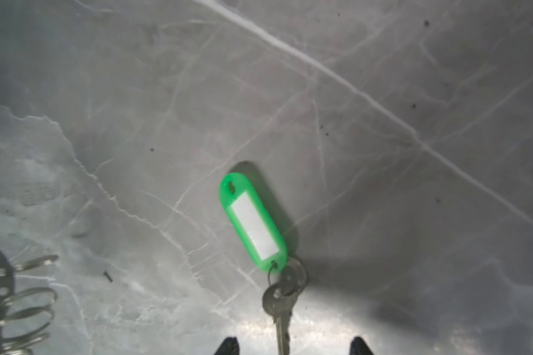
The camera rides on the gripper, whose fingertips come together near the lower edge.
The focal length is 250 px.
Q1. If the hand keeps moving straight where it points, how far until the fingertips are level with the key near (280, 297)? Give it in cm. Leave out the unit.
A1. 2.5

